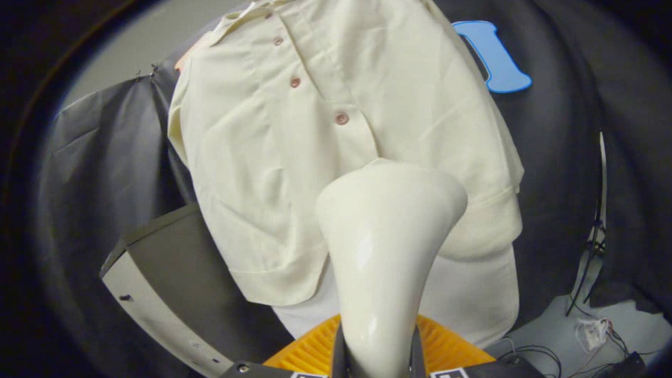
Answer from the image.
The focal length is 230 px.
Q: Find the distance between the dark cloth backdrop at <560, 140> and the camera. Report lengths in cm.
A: Relative to the camera, the dark cloth backdrop at <560, 140> sits at a depth of 38.5 cm.
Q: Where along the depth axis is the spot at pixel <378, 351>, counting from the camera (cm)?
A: The depth of the spot at pixel <378, 351> is 8.3 cm.
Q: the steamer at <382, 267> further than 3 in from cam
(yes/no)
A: yes
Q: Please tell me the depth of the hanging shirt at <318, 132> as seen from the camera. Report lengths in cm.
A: The depth of the hanging shirt at <318, 132> is 22.9 cm.
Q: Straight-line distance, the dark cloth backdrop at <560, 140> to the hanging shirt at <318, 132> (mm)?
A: As the crow flies, the dark cloth backdrop at <560, 140> to the hanging shirt at <318, 132> is 618 mm.
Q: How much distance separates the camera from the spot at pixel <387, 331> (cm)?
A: From the viewpoint of this photo, the spot at pixel <387, 331> is 8.7 cm away.
